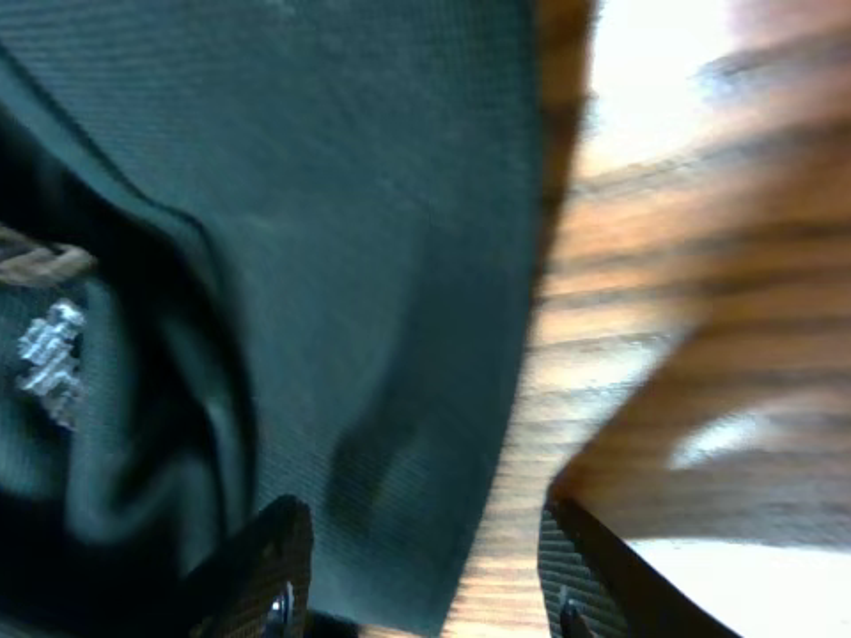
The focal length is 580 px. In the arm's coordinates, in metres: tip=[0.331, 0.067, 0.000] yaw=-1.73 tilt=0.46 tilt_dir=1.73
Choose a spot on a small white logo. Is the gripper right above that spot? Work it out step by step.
Small white logo: pixel (48, 381)
Spot straight below the gripper: (439, 497)
Offset right in the picture ≈ -0.066 m
Offset up in the picture ≈ 0.017 m
Picture right, in the arm's axes = (cos(yaw), sin(yaw)) = (cos(-1.73), sin(-1.73)) = (-0.159, -0.987)
Picture up, in the arm's axes = (-sin(yaw), cos(yaw)) = (0.987, -0.159)
Move = offset right × picture right + offset up × picture up = -0.066 × (-0.159, -0.987) + 0.017 × (0.987, -0.159) = (0.027, 0.062) m
Goal = tip + move = (0.331, 0.067) + (0.027, 0.062) = (0.358, 0.129) m
Distance to move = √(0.027² + 0.062²) = 0.068 m
Lined up (within 0.02 m)? 0.068 ≥ 0.02, so no
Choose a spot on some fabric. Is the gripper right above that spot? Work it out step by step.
Fabric: pixel (273, 149)
Spot straight below the gripper: (439, 497)
Offset right in the picture ≈ -0.024 m
Offset up in the picture ≈ 0.058 m
Picture right, in the arm's axes = (cos(yaw), sin(yaw)) = (cos(-1.73), sin(-1.73)) = (-0.159, -0.987)
Picture up, in the arm's axes = (-sin(yaw), cos(yaw)) = (0.987, -0.159)
Move = offset right × picture right + offset up × picture up = -0.024 × (-0.159, -0.987) + 0.058 × (0.987, -0.159) = (0.061, 0.014) m
Goal = tip + move = (0.331, 0.067) + (0.061, 0.014) = (0.392, 0.081) m
Distance to move = √(0.061² + 0.014²) = 0.063 m
Lined up (within 0.02 m)? 0.063 ≥ 0.02, so no
